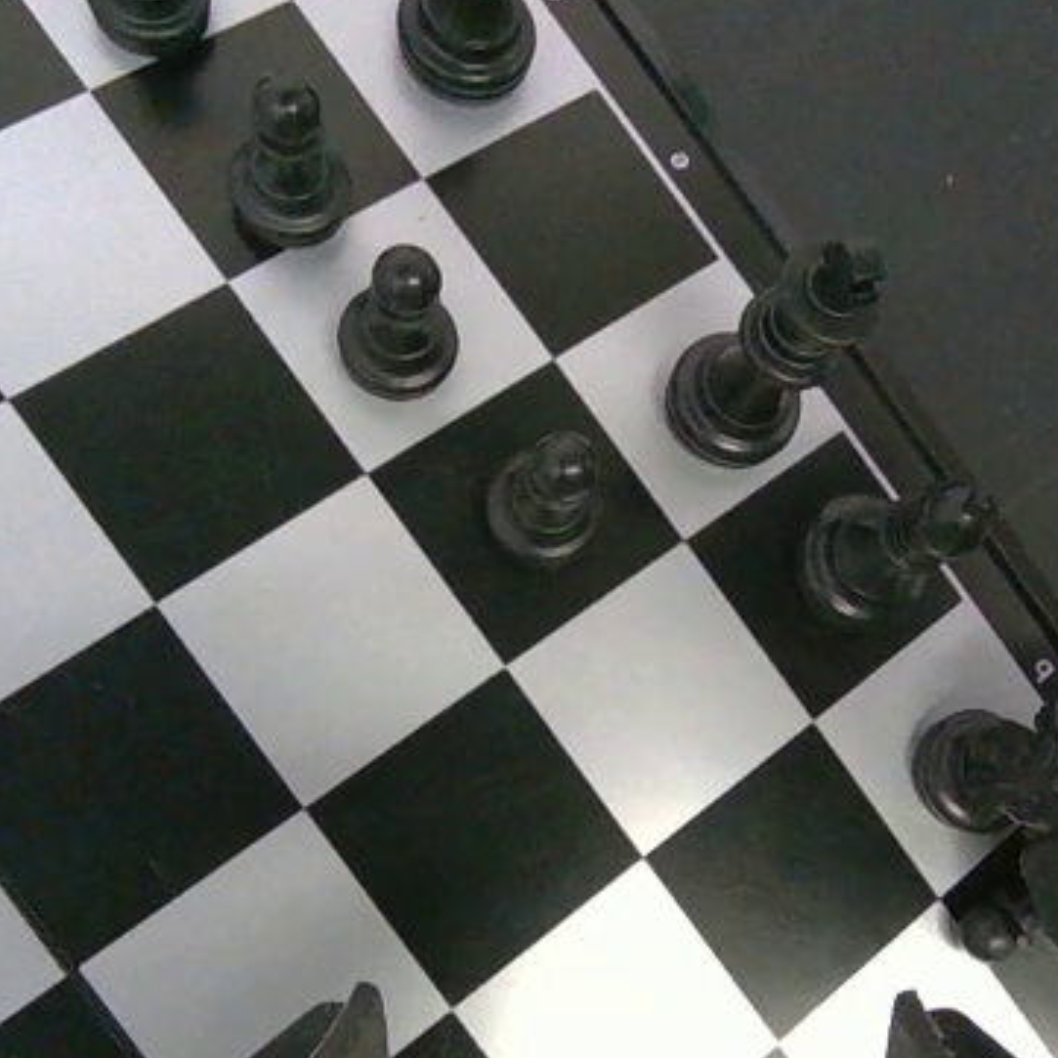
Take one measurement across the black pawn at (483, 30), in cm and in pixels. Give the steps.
Real size: about 1.9 cm
Edges: (400, 30), (534, 30)
Size in the image = 534 - 400 = 134 px
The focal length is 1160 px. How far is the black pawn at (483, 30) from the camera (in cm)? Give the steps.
Depth = focal length * real size / size in the image = 1160 * 1.9 / 134 = 16.4 cm
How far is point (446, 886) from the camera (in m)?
0.15
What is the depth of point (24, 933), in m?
0.13
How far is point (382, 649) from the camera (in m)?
0.15
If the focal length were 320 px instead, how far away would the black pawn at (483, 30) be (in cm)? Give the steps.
Depth = focal length * real size / size in the image = 320 * 1.9 / 134 = 4.5 cm
